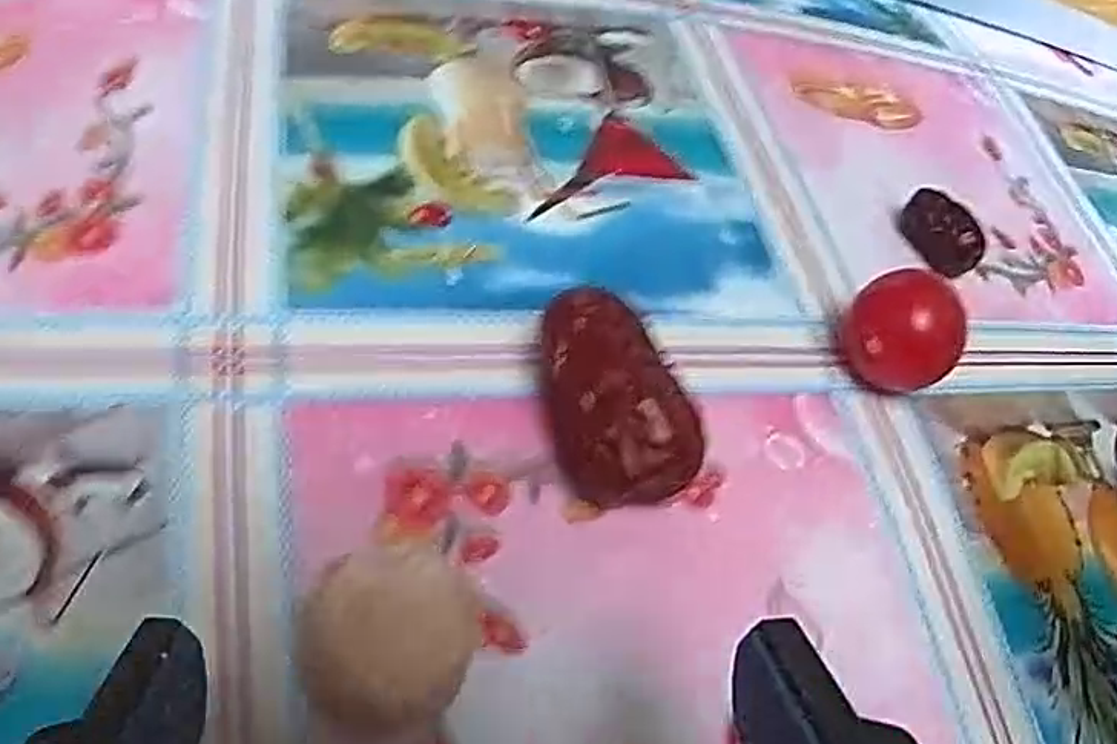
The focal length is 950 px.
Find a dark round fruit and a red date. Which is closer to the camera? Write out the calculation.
Dark round fruit: at (948, 240), depth ≈ 23.8 cm
Red date: at (625, 419), depth ≈ 16.6 cm
Comparison: 16.6 < 23.8
Closer: red date
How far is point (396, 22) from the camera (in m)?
0.26
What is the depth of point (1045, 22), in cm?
36.6
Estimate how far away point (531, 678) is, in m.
0.15
